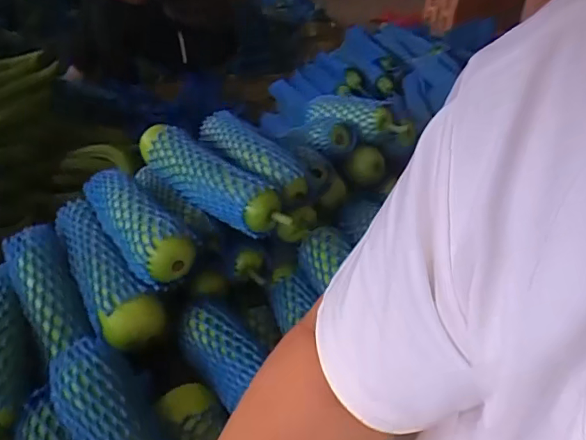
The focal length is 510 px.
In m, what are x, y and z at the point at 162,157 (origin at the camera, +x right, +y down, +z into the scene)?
(-0.179, -0.086, 0.700)

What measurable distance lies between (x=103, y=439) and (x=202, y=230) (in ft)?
0.887

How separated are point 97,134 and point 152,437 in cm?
113.1

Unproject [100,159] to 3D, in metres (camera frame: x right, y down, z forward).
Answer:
(-0.477, -0.149, 1.262)

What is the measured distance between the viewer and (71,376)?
0.491m

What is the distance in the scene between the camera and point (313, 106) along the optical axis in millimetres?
881

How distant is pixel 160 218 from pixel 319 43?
2.396 m

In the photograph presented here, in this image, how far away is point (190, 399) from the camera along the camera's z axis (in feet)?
1.791

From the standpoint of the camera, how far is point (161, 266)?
0.582 metres

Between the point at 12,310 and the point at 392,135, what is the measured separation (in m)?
0.569

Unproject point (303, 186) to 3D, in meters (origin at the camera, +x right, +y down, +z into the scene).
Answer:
(0.013, -0.043, 0.656)

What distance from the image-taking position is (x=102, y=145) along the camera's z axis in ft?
4.170

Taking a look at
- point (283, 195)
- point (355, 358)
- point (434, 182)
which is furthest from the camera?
point (283, 195)

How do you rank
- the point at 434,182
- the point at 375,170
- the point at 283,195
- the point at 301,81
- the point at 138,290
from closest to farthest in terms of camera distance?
1. the point at 434,182
2. the point at 138,290
3. the point at 283,195
4. the point at 375,170
5. the point at 301,81

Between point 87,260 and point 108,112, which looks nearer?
point 87,260

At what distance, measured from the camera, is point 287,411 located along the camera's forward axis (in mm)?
286

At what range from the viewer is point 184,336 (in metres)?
0.597

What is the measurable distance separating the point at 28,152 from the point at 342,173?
86.2cm

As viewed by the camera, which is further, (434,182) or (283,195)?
(283,195)

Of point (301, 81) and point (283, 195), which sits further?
point (301, 81)

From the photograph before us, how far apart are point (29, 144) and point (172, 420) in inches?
38.89

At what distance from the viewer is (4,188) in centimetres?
116.7

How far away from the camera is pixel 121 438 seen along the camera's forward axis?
1.523 feet
